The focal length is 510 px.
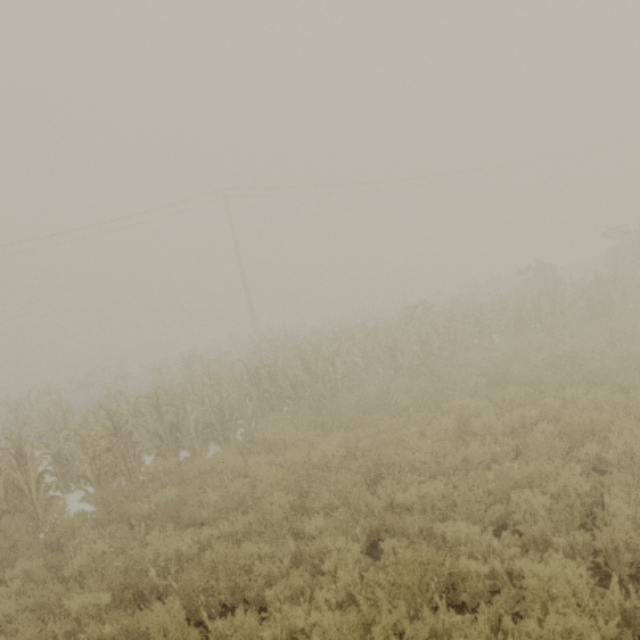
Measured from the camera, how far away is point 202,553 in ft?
22.0

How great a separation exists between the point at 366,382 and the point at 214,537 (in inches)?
329

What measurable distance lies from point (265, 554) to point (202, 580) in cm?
124

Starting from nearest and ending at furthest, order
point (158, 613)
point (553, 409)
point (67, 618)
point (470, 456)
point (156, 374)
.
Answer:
point (158, 613) → point (67, 618) → point (470, 456) → point (553, 409) → point (156, 374)

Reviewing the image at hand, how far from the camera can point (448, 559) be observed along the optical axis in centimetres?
461

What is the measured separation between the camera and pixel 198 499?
8.45 metres

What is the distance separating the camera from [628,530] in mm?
4676

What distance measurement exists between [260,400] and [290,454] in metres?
5.43

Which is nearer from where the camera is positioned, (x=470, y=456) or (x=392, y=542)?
(x=392, y=542)

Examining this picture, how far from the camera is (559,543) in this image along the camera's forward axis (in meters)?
5.10

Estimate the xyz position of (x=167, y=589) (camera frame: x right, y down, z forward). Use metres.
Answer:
(-1.83, 3.33, 6.29)

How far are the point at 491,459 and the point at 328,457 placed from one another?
2747 millimetres

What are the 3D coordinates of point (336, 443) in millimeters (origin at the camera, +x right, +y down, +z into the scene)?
(330, 2222, 8991)

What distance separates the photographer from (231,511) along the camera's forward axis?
7.74m

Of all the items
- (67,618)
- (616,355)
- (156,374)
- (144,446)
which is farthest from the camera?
(156,374)

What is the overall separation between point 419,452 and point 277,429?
3.67 metres

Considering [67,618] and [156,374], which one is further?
[156,374]

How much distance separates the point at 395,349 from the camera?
16411 millimetres

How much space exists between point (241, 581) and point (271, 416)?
692 cm

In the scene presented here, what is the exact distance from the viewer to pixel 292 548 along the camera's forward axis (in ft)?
20.6

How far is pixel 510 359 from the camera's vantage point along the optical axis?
13474mm

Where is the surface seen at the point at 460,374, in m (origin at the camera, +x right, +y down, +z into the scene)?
(3.88, 1.54, 13.61)
